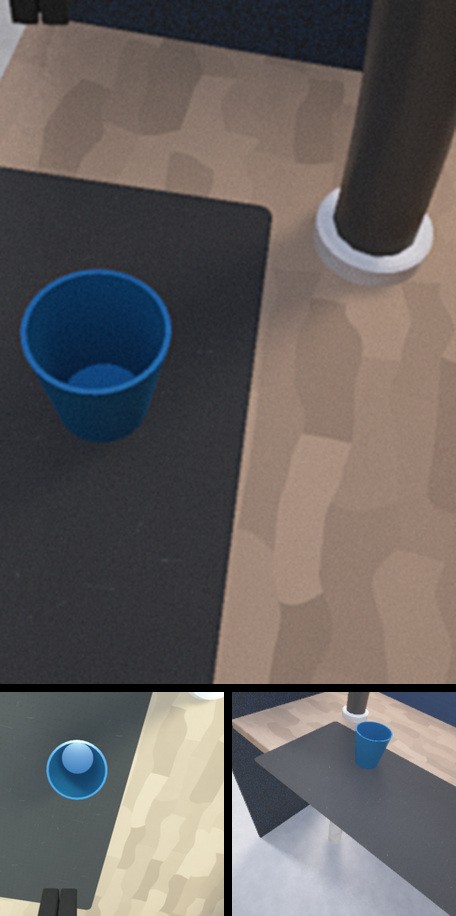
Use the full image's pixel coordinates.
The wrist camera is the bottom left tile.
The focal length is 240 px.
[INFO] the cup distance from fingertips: 31.4 cm
